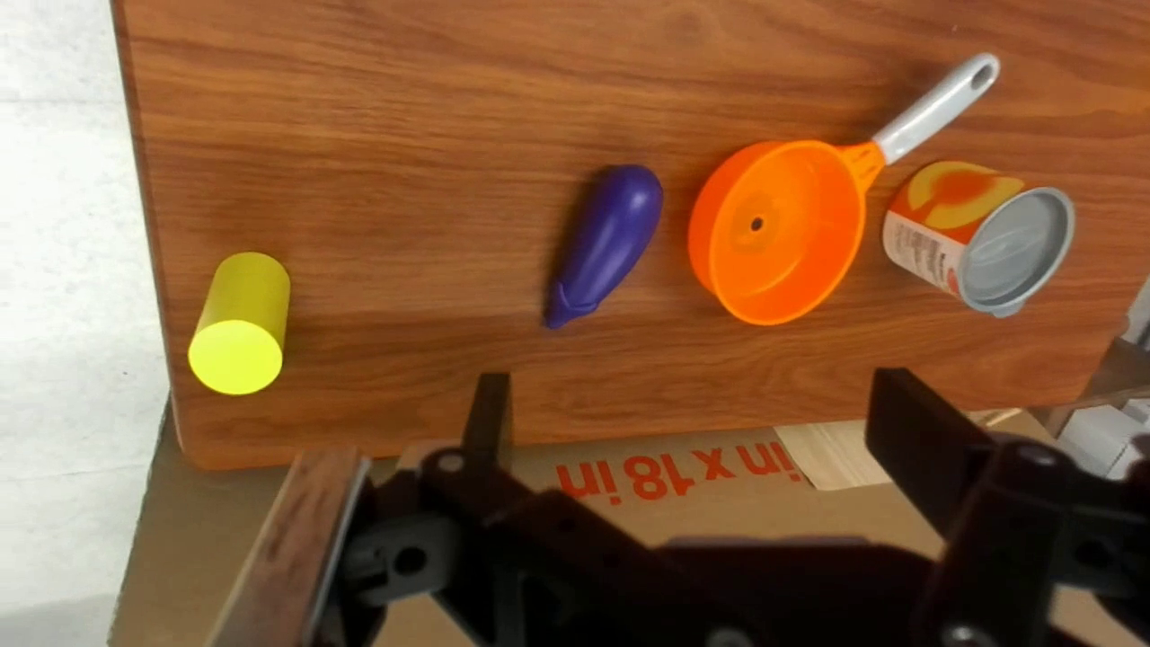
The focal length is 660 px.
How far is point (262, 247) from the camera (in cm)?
27.2
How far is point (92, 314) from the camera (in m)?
1.035
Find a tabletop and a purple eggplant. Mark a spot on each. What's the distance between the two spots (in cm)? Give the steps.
Tabletop: at (377, 180), depth ≈ 27.2 cm
Purple eggplant: at (611, 239), depth ≈ 28.1 cm
Difference across the image ≈ 9.9 cm
Depth difference = 28.1 - 27.2 = 0.9 cm
Distance = sqrt(difference across the image^2 + depth difference^2) = sqrt(9.9^2 + 0.9^2) = 9.9 cm
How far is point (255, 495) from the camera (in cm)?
31.9
